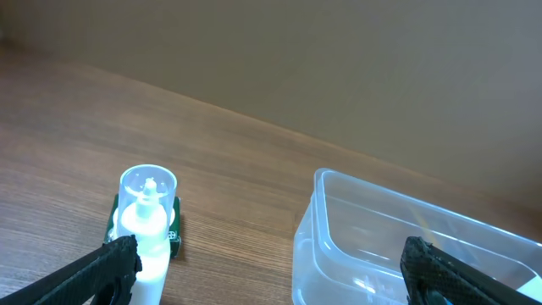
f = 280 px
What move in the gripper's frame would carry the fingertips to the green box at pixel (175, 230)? Left: 9.2 cm, down: 11.3 cm, forward: 13.6 cm
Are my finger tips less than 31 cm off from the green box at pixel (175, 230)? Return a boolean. True
